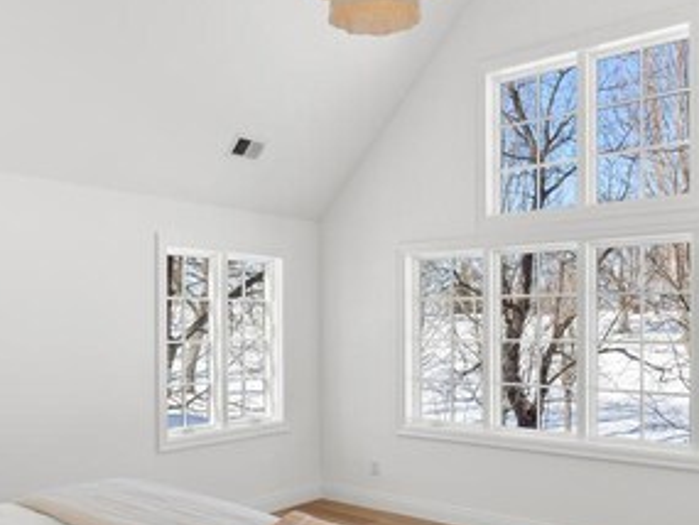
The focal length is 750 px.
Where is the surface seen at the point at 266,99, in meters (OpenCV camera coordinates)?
(-0.51, -0.98, 4.58)

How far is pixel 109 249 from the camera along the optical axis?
4503mm

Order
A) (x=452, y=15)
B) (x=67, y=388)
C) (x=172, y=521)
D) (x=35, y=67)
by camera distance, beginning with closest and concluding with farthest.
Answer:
(x=172, y=521)
(x=35, y=67)
(x=67, y=388)
(x=452, y=15)

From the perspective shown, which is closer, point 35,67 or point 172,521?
point 172,521

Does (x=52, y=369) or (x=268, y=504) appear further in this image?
(x=268, y=504)

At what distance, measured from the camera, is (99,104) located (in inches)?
156

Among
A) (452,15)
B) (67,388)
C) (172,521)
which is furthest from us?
(452,15)

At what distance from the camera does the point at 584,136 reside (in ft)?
15.1

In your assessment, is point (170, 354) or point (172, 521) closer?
point (172, 521)

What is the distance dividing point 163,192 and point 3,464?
186 cm

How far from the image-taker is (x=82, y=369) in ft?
14.2

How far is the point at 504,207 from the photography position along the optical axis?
16.1ft

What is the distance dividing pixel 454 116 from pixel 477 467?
2.33 meters

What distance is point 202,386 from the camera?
5076 millimetres

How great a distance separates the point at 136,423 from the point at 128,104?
192 cm

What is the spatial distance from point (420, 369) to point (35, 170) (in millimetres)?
2843

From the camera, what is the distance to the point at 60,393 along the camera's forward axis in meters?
4.21

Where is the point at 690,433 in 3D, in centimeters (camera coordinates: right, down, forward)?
(186, 94, 412)

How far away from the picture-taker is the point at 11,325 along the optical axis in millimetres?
4015

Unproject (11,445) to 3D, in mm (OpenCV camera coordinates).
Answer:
(-1832, 991, 3972)

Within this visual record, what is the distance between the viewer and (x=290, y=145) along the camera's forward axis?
198 inches

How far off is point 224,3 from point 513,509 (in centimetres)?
341

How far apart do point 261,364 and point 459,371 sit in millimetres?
1442
